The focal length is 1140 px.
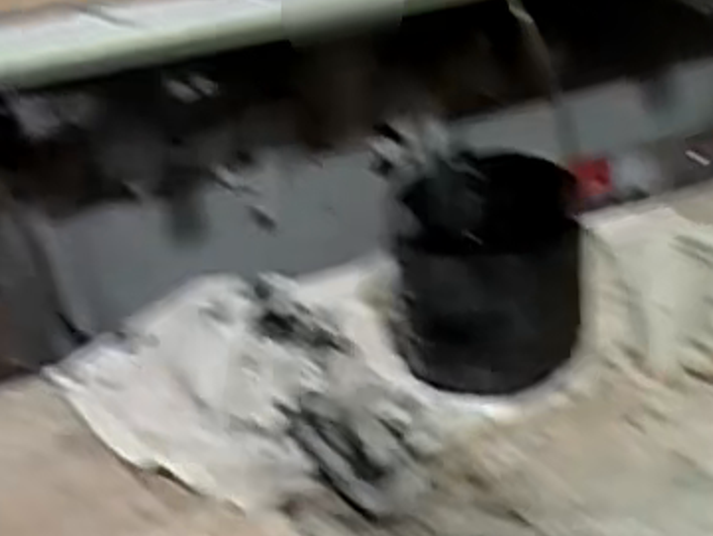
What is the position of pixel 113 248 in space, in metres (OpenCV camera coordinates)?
(-0.316, -0.026, 1.542)

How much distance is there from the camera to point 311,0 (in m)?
1.155

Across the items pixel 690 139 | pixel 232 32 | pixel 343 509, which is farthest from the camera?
pixel 690 139

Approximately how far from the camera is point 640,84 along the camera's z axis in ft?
5.511

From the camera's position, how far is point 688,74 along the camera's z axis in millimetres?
1678

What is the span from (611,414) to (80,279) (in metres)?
1.123

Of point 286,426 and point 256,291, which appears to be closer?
point 286,426

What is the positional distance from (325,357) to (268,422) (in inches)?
2.22

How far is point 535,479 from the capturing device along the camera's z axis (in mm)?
526

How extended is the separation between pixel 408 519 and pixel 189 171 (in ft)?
3.714

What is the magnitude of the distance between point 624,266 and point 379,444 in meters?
0.222

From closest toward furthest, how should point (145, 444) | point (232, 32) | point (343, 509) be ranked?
point (343, 509), point (145, 444), point (232, 32)

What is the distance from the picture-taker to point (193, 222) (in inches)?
61.63

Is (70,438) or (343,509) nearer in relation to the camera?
(343,509)

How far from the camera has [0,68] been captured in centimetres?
108.2

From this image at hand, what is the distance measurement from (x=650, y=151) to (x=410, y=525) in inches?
54.65

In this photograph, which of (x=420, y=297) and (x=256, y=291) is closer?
(x=420, y=297)

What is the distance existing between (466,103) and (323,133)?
21.4cm

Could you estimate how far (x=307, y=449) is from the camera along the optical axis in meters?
0.545

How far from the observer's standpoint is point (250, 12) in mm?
1165

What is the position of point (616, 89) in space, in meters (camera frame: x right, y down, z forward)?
(0.387, -0.266, 1.665)

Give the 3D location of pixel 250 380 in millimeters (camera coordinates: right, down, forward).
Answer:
(-55, 59, 610)

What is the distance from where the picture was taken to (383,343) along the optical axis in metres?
0.611
